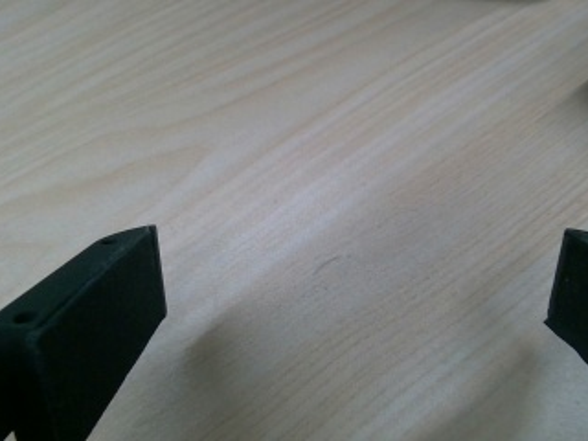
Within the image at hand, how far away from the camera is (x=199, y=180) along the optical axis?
5.24 inches

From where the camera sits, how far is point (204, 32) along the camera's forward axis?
168mm

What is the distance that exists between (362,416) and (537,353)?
0.047m

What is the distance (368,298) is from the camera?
0.109 meters

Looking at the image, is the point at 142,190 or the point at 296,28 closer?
the point at 142,190

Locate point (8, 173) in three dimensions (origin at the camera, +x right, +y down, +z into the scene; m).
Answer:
(-0.098, -0.016, 0.143)

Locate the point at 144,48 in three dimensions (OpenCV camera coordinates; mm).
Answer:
(-61, -70, 167)

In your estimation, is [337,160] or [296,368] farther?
[337,160]

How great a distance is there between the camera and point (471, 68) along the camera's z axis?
0.144m

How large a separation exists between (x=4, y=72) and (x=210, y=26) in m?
0.085

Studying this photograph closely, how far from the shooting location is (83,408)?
0.064 meters

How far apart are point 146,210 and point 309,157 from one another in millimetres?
55

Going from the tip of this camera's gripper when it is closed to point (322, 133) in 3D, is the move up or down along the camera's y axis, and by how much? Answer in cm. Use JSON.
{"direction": "up", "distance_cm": 3.7}

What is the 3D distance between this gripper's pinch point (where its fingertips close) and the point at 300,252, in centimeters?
1.6

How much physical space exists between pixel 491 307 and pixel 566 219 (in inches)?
1.48

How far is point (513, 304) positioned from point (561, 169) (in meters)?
0.049

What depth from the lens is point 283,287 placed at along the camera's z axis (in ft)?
0.371

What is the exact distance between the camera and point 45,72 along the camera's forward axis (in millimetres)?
166

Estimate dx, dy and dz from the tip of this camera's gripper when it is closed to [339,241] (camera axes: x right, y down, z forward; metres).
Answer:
(-0.004, -0.001, 0.005)

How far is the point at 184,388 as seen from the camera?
10.4 centimetres

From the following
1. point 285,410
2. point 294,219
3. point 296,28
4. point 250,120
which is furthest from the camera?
point 296,28

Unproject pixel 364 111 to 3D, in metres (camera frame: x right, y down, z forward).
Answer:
(0.025, -0.039, 0.140)

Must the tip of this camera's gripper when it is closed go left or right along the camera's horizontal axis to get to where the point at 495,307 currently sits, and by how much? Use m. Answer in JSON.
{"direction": "right", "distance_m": 0.037}

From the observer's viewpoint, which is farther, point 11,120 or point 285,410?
point 11,120

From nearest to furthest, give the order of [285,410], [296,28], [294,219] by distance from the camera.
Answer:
[285,410]
[294,219]
[296,28]

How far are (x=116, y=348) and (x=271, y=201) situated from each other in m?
0.066

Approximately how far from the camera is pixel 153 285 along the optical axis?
83 millimetres
